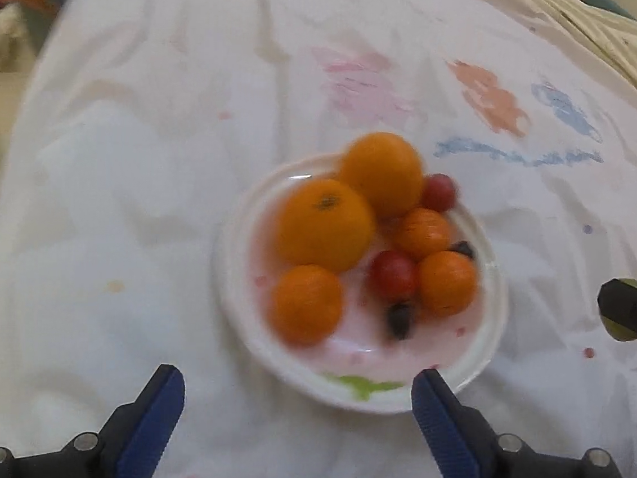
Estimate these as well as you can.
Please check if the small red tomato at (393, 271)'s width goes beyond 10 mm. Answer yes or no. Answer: yes
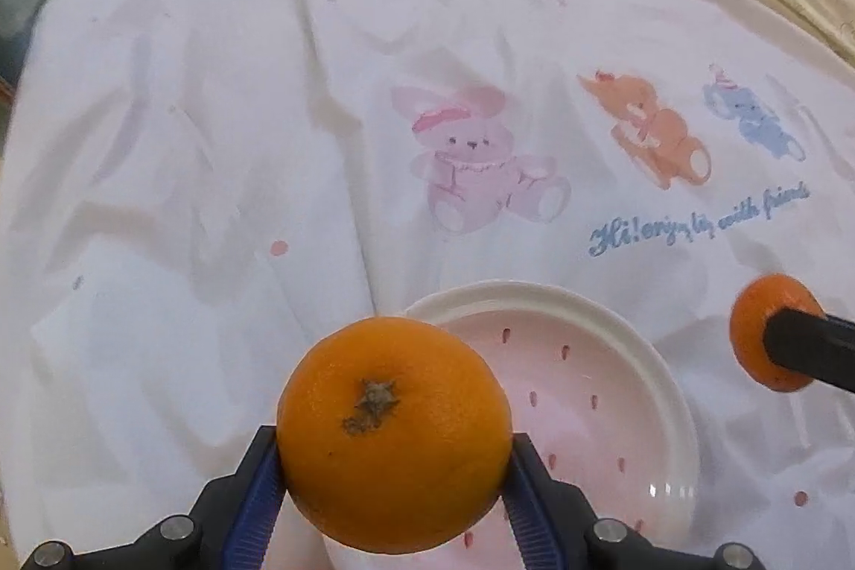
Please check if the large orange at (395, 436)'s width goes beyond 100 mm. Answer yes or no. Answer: no
